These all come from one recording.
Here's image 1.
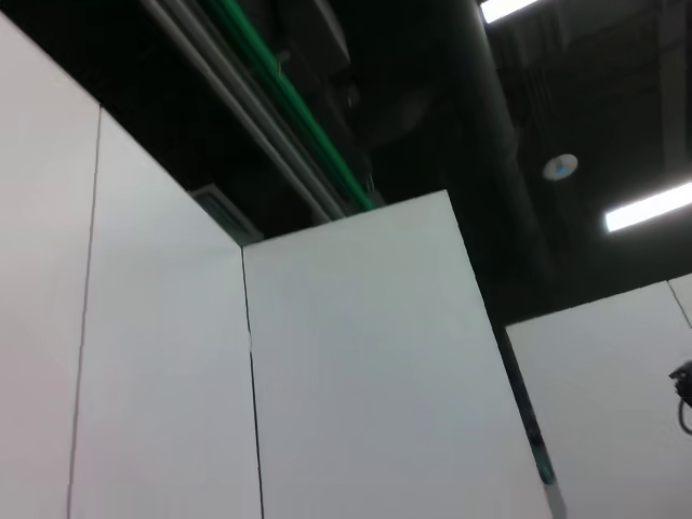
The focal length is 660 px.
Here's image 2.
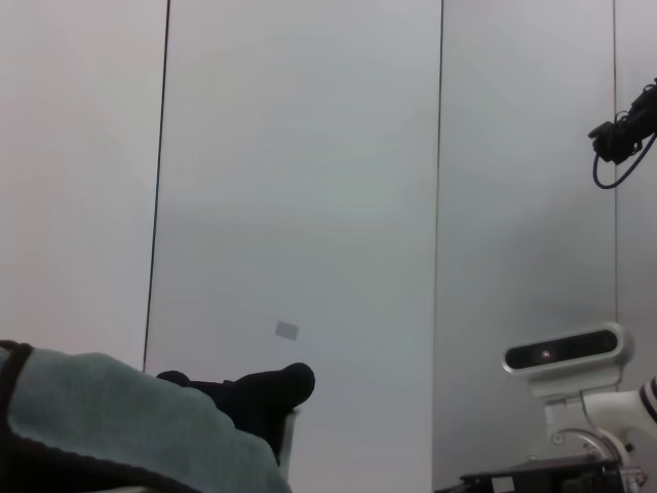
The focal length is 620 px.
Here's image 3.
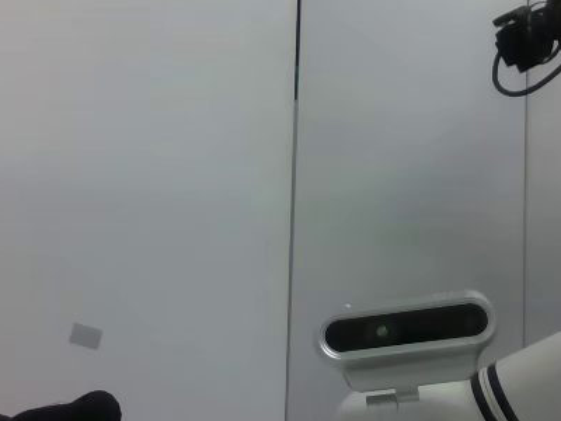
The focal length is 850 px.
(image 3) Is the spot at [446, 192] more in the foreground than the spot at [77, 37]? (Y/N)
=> N.
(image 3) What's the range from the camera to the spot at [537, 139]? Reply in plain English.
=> Roughly 1.54m.
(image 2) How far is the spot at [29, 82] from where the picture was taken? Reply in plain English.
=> The camera is 0.71m from the spot at [29, 82].
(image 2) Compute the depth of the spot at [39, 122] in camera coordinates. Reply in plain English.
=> The spot at [39, 122] sits about 0.72m away.
